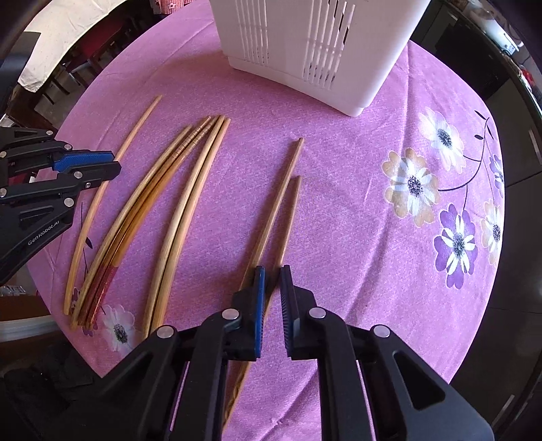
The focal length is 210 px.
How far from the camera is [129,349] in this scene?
12.1 cm

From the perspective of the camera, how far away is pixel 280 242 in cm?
13.2

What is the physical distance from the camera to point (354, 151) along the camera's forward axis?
0.141 meters

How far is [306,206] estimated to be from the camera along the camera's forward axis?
135 millimetres

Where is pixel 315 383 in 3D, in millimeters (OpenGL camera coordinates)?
(33, -115, -116)

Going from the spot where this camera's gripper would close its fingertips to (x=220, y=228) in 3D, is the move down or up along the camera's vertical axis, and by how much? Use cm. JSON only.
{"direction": "up", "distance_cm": 3.4}

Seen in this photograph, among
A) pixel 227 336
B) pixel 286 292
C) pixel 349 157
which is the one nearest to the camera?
pixel 227 336

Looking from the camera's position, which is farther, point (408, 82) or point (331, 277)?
point (408, 82)

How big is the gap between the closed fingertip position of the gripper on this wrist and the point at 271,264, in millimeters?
11

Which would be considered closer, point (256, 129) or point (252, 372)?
point (252, 372)

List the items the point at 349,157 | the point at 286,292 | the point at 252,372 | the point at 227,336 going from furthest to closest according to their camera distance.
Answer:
the point at 349,157
the point at 252,372
the point at 286,292
the point at 227,336

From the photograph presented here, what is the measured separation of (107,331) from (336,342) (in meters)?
0.184

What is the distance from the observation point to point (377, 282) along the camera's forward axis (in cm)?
12.6

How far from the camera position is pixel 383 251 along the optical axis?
129 millimetres

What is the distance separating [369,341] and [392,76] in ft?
0.800

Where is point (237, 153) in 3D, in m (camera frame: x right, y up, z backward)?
(-0.022, 0.050, -0.142)

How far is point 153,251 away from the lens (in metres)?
0.133

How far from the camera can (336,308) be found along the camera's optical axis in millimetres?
125

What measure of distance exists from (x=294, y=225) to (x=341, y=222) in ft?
0.106

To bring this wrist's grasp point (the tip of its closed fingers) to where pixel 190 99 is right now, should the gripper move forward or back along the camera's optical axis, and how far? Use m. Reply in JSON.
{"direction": "forward", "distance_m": 0.023}

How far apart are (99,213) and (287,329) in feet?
0.577

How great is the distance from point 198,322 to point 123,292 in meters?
0.068

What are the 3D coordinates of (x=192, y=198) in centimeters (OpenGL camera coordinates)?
(-5.1, 1.7, -13.4)

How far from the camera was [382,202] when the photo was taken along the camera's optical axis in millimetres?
135

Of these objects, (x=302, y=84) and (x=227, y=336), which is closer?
(x=227, y=336)

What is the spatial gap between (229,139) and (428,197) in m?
0.165

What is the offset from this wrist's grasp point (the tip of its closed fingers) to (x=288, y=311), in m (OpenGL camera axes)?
(0.007, -0.001, 0.045)
